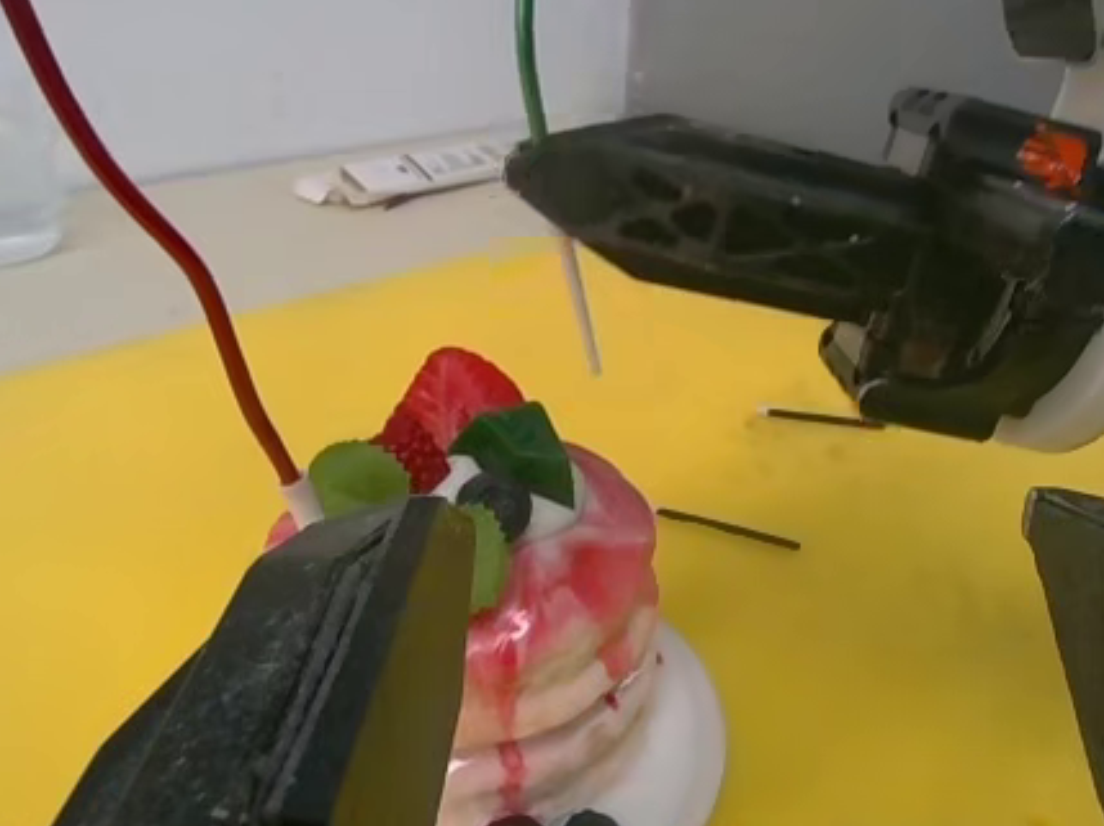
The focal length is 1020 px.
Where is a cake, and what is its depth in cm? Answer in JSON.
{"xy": [559, 642], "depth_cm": 19.5}
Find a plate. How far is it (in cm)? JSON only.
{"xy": [662, 801], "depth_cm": 22.4}
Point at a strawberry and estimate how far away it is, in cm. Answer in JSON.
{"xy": [456, 384], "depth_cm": 23.2}
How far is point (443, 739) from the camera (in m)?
0.088
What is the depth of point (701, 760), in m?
0.235
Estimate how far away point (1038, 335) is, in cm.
17.9
